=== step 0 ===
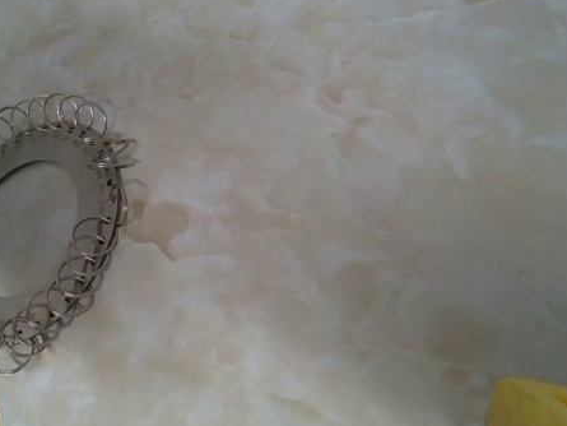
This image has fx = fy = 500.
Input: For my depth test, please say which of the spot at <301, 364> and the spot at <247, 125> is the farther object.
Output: The spot at <247, 125>.
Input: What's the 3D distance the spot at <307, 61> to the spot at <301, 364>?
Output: 150 mm.
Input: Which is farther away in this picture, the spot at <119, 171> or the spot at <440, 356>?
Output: The spot at <119, 171>.
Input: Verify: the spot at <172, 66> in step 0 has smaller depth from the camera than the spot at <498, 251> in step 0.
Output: No.
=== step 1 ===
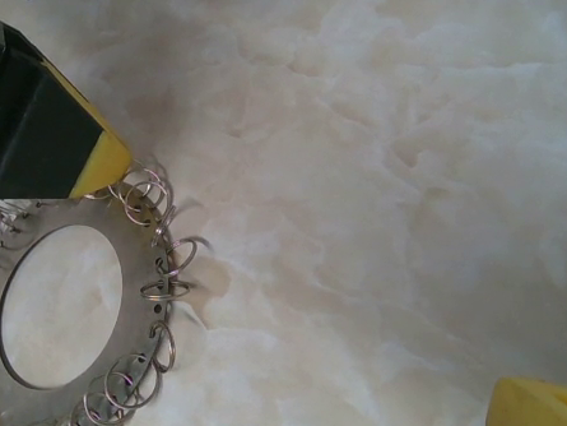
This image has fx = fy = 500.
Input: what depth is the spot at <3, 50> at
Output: 171 mm.
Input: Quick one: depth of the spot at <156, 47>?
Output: 299 mm.
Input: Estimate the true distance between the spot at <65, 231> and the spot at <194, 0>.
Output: 159 mm.
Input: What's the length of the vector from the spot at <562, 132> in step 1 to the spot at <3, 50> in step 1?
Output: 208 mm.
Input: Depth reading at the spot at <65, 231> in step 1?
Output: 271 mm.
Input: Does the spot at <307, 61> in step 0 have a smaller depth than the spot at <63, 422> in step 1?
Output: No.
